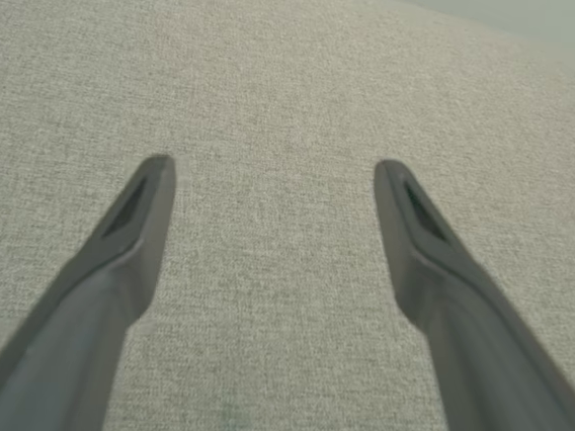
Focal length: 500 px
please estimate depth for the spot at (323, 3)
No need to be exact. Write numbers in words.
Thirty-seven centimetres
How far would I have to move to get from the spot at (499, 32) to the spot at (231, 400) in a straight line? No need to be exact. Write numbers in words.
Forty-three centimetres
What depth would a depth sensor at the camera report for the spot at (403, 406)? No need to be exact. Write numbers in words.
Nineteen centimetres
